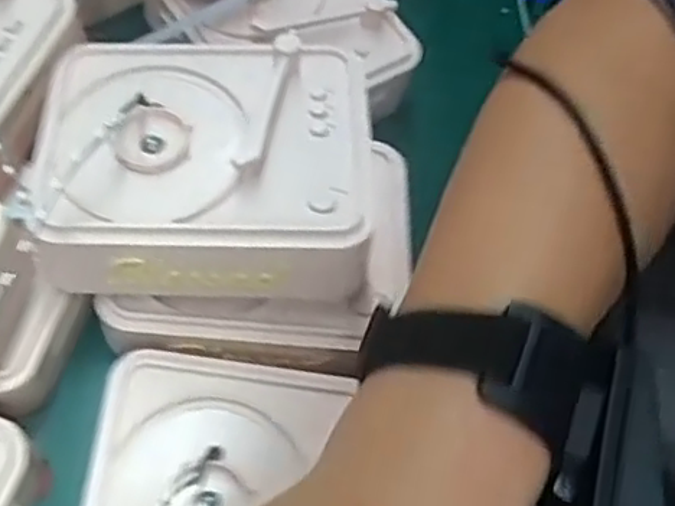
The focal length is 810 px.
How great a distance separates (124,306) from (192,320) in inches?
1.08

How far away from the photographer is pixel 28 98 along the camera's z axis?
307 millimetres

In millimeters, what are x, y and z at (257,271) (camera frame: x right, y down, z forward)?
(-29, 7, 296)

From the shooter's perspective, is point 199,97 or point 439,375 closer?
point 439,375

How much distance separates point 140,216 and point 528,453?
0.143 metres

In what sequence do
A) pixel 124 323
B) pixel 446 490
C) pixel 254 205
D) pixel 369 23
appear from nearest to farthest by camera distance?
pixel 446 490 → pixel 254 205 → pixel 124 323 → pixel 369 23

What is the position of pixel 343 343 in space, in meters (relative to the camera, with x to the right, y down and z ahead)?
(0.002, 0.035, 0.331)

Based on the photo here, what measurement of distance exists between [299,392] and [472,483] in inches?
3.73

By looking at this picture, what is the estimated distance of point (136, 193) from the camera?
0.950ft

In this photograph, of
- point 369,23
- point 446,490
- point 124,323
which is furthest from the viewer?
point 369,23

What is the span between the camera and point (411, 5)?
0.449 metres

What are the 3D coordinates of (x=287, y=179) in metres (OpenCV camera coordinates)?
(-0.018, -0.027, 0.293)

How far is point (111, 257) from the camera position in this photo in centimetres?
28.6

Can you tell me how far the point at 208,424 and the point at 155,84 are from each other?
0.133 metres

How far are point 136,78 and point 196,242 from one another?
8.1 cm

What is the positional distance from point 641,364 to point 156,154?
184 mm

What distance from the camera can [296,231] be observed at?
284mm

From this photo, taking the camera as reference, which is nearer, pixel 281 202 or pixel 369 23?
pixel 281 202

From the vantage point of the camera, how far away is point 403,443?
24.0 centimetres

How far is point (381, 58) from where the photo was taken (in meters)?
0.390

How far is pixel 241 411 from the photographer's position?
31.3 centimetres

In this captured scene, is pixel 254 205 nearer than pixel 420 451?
No

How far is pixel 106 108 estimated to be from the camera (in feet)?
1.006
